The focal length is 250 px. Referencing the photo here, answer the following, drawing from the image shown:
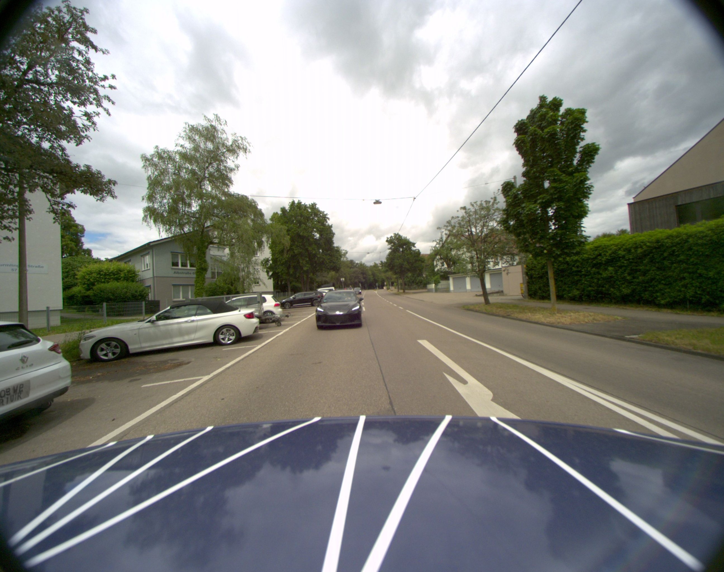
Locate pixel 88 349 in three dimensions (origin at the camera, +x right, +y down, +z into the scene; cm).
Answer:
(-689, 152, 637)

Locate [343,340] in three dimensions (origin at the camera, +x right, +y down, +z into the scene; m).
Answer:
(-0.63, 1.66, 8.13)

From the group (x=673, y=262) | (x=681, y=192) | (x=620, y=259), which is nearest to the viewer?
(x=673, y=262)

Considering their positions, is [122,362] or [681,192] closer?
[122,362]

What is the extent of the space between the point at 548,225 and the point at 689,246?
4208 mm

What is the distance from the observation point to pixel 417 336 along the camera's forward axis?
8.40 metres

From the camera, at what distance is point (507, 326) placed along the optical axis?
965 centimetres

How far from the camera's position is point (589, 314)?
408 inches

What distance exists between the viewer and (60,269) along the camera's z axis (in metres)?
15.4

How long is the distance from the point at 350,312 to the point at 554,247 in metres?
7.91

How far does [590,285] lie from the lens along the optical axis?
12.4 m

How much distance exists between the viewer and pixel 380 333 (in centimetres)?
910

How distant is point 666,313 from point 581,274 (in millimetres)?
3987

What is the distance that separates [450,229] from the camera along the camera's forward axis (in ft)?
47.0

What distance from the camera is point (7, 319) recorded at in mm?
13605

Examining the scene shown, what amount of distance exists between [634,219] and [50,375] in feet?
91.3

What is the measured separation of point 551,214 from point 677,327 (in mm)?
4761

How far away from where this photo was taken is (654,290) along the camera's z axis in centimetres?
975

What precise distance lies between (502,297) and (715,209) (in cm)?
1477

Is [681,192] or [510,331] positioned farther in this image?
[681,192]

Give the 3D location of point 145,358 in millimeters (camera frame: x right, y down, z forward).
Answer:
(-6231, 1988, 7278)

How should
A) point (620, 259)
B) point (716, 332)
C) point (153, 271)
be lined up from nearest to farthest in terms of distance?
point (716, 332)
point (620, 259)
point (153, 271)

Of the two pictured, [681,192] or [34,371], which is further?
[681,192]
